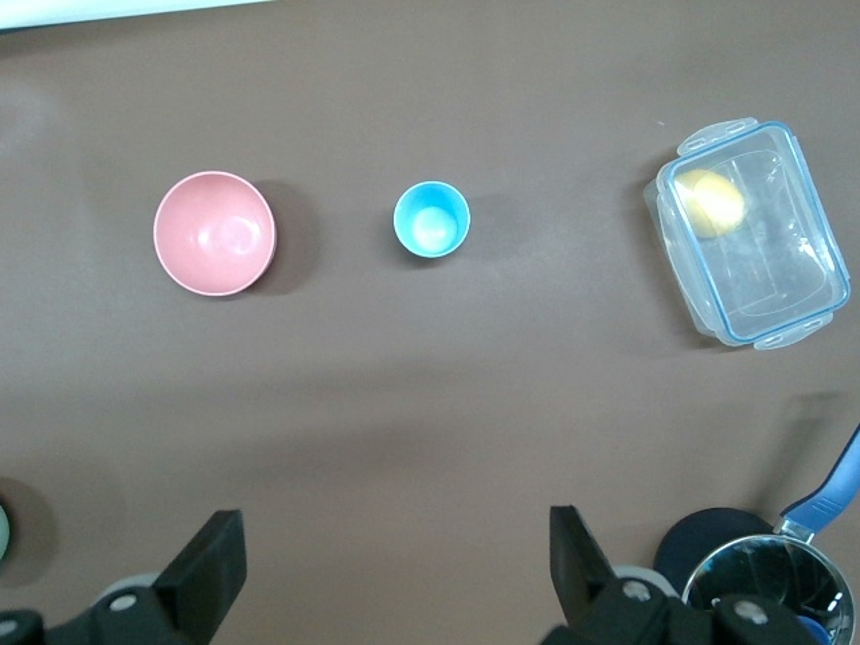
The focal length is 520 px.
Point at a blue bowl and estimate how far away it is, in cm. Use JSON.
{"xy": [432, 214], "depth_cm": 59.4}
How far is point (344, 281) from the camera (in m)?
0.610
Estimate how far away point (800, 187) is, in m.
0.526
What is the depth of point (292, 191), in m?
0.607
